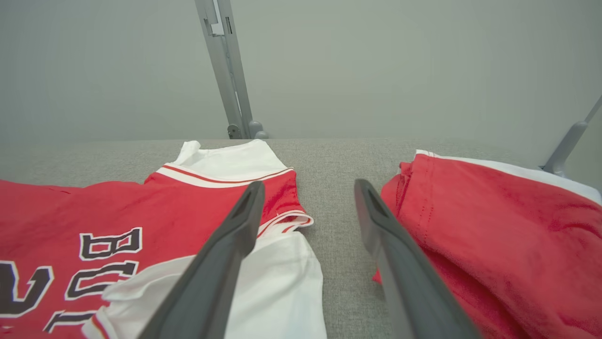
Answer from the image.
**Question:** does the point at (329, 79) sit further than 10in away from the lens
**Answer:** yes

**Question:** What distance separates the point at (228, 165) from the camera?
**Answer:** 11.6in

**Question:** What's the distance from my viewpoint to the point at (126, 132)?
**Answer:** 28.3in

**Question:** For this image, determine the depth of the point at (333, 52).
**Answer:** 22.2in

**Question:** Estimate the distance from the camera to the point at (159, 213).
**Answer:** 8.6in

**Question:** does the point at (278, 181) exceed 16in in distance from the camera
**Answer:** no

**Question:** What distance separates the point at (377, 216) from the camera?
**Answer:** 3.3in

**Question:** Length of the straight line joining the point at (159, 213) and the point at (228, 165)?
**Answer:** 3.9in

